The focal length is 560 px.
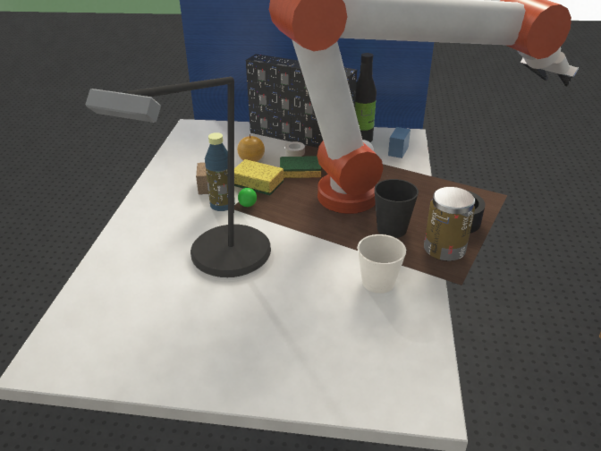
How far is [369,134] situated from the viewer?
1.487 meters

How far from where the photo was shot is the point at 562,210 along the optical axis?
2.674m

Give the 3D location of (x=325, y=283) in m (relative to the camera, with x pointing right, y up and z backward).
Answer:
(0.047, -0.108, -1.041)

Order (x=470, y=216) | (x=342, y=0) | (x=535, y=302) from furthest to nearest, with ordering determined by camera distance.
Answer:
(x=535, y=302) → (x=470, y=216) → (x=342, y=0)

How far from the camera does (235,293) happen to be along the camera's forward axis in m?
1.017

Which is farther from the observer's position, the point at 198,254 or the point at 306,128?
the point at 306,128

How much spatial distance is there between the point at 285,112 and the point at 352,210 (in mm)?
395

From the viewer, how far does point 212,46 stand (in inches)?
65.54

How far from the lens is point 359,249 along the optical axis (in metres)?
1.009

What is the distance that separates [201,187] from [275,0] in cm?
46.6

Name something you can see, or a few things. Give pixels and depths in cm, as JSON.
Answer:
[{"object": "bottle", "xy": [217, 173], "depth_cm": 118.0}, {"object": "cup", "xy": [394, 211], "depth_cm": 110.3}, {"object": "block", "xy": [399, 142], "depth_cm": 140.9}, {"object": "sponge", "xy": [300, 166], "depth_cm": 134.7}]

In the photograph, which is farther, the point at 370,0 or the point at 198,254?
the point at 198,254

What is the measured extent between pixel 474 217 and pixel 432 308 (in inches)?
10.09

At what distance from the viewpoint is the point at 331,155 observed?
1.179 meters

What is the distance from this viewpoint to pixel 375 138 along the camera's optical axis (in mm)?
1523

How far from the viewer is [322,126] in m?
1.132

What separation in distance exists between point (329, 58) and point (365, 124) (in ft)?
1.499

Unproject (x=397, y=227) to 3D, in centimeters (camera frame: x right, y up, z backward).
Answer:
(19.6, -0.5, -113.3)
